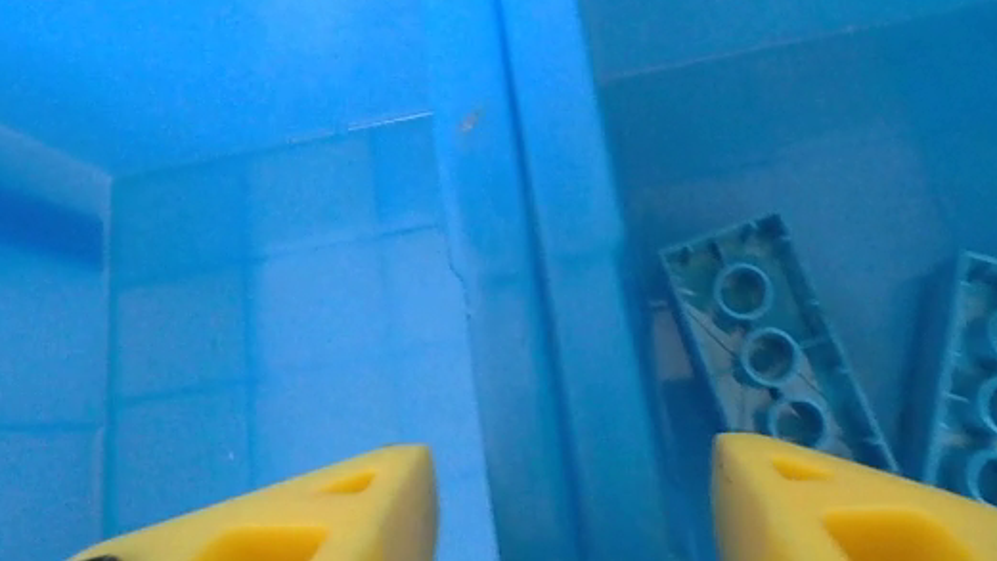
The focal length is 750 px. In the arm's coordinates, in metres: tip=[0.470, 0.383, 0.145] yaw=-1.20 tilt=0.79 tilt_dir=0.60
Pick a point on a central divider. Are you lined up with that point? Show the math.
Central divider: at (506, 190)
Where the gripper would land if lowered straight down: (573, 473)
Error right in the image ~ -0.006 m
Error up in the image ~ 0.036 m
Image right, in the arm's axes = (cos(yaw), sin(yaw)) = (cos(-1.20), sin(-1.20)) = (0.362, -0.932)
Image up, in the arm's axes = (-sin(yaw), cos(yaw)) = (0.932, 0.362)
Move = error right * image right + error up * image up = -0.006 * (0.362, -0.932) + 0.036 * (0.932, 0.362) = (0.031, 0.019) m
Goal = tip + move = (0.470, 0.383) + (0.031, 0.019) = (0.501, 0.402) m
Distance to move = sqrt(0.031**2 + 0.019**2) = 0.036 m
Lined up (within 0.02 m)? 0.036 >= 0.02, so no
